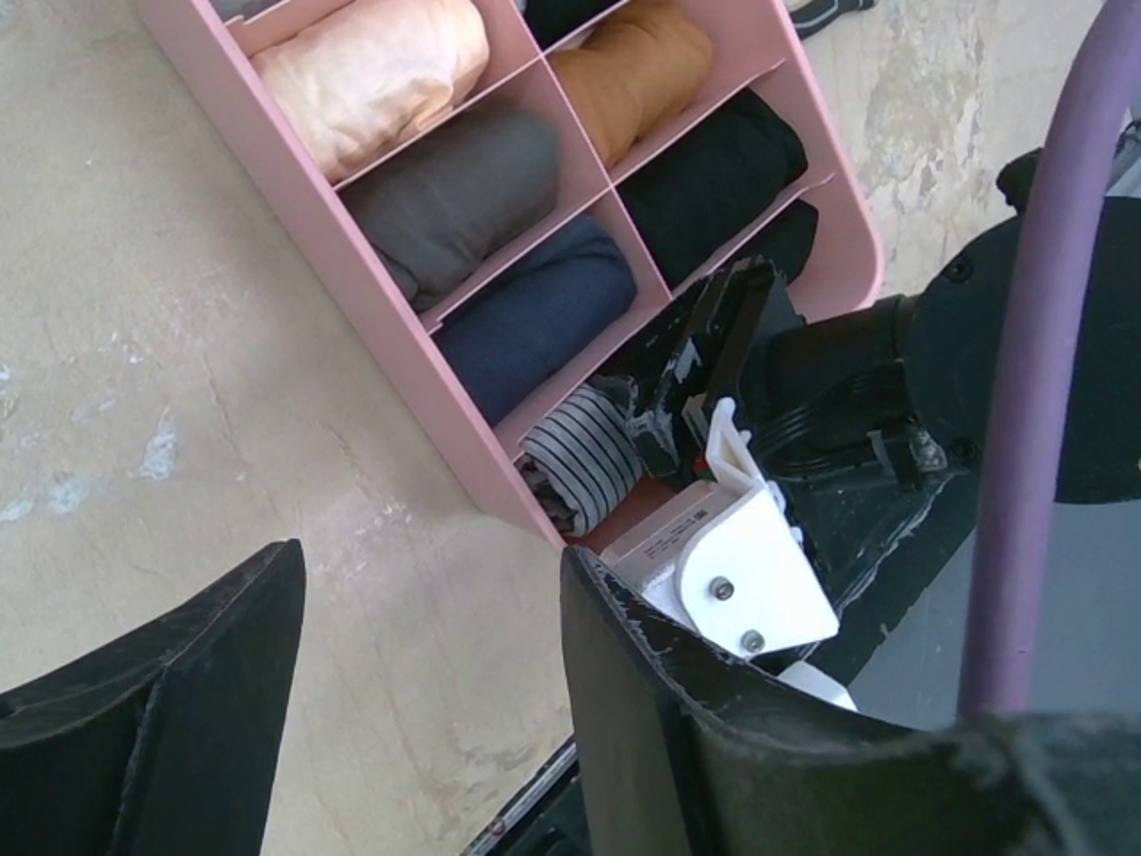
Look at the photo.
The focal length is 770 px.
If your gaze crosses the photo side to side and lands on the black roll at x=719, y=179 later than the navy roll at x=533, y=321, which edge is it heading toward, left or right? -> right
If a caption for this image read 'the black roll at x=719, y=179 is on the right, the navy roll at x=533, y=321 is on the left', would the caption contain an error? -> no
If I push the tray at x=327, y=234 from its left side, will it move toward the centre or away from the centre of the photo? -> toward the centre
